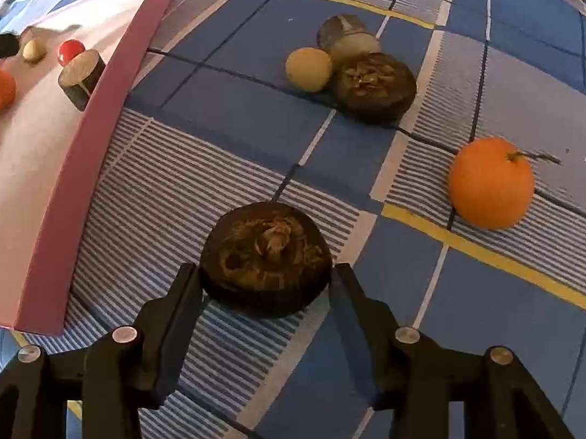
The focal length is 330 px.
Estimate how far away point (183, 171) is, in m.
0.167
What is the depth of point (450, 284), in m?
0.118
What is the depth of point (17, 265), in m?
0.150
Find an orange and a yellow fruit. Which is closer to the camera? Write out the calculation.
Orange: pixel (492, 183), depth ≈ 10.9 cm
Yellow fruit: pixel (308, 68), depth ≈ 16.8 cm
Compare the depths: 10.9 < 16.8
Closer: orange
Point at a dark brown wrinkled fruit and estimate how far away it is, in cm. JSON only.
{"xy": [267, 259], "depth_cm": 10.7}
